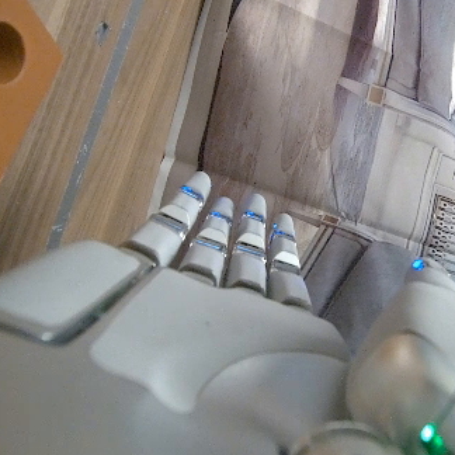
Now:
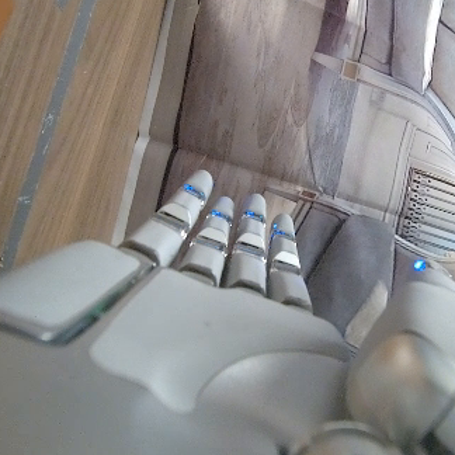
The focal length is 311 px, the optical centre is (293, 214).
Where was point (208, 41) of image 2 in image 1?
[235, 66]
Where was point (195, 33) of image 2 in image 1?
[223, 58]
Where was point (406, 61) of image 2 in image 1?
[433, 85]
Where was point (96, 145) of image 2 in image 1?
[125, 169]
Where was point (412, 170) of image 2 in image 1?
[437, 197]
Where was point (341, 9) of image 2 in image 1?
[368, 34]
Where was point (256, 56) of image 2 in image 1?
[282, 81]
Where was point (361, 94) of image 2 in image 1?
[386, 119]
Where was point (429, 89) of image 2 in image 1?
out of view
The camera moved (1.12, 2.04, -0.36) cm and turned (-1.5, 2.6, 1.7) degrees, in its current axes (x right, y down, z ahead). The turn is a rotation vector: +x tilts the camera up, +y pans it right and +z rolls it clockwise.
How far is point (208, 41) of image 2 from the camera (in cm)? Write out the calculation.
Same point in image 1: (235, 66)
Lens distortion: small, but non-square pixels can throw off triangulation
Depth by eye ≈ 42.6 cm
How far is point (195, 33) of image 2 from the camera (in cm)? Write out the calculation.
Same point in image 1: (223, 58)
Lens distortion: small, but non-square pixels can throw off triangulation
Depth by eye ≈ 42.6 cm
